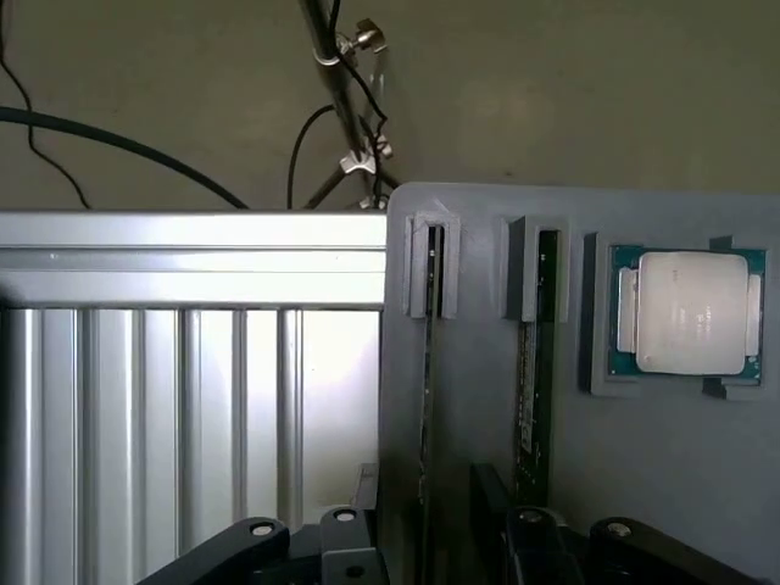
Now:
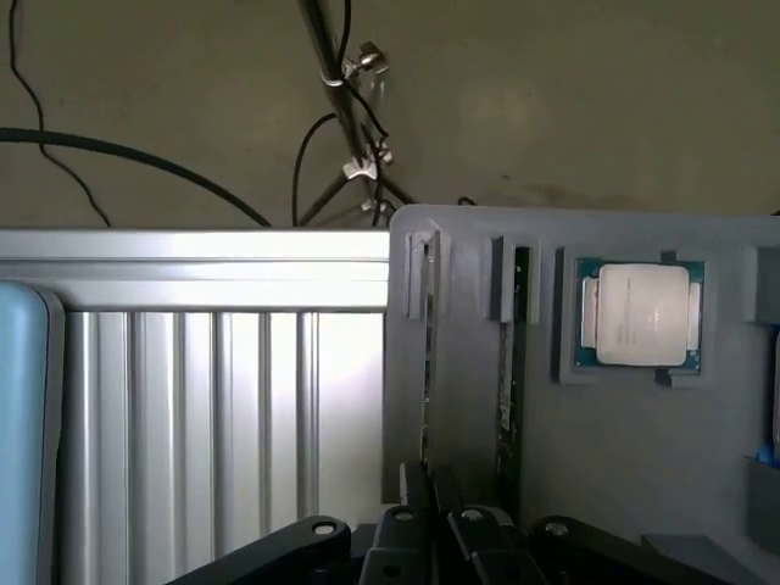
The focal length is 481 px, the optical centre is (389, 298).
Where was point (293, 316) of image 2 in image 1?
[273, 314]
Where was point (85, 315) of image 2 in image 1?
[28, 312]
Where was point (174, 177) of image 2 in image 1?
[167, 173]
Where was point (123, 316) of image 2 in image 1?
[73, 313]
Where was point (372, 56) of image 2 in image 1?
[369, 33]
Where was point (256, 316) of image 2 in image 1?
[230, 313]
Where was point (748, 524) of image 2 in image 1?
out of view
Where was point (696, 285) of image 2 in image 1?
[756, 278]
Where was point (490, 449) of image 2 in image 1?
[507, 473]
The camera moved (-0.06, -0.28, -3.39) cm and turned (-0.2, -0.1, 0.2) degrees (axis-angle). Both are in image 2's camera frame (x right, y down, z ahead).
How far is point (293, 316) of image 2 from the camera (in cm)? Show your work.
Same point in image 1: (273, 314)
Lens distortion: small
Corrected for the turn = (273, 314) rotated by (0.2, 0.1, -0.2) degrees = (274, 313)
Parallax in x = 274 - 293 = -19 px
Pixels from centre = 274 - 389 = -115 px
Depth = (focal length · move right - pixels from centre · move ahead) / parallax = (481 · (-0.06) - (-115) · (-3.39)) / (-19) = (-28.86 - 389.85) / (-19) = -418.71 / (-19) = 22.0 cm
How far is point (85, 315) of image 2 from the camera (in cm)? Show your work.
Same point in image 1: (28, 312)
Lens distortion: small
Corrected for the turn = (28, 312) rotated by (0.2, 0.1, -0.2) degrees = (29, 312)
Parallax in x = 29 - 85 = -56 px
Pixels from centre = 29 - 389 = -360 px
Depth = (focal length · move right - pixels from centre · move ahead) / parallax = (481 · (-0.06) - (-360) · (-3.39)) / (-56) = (-28.86 - 1220.4) / (-56) = -1249.26 / (-56) = 22.3 cm
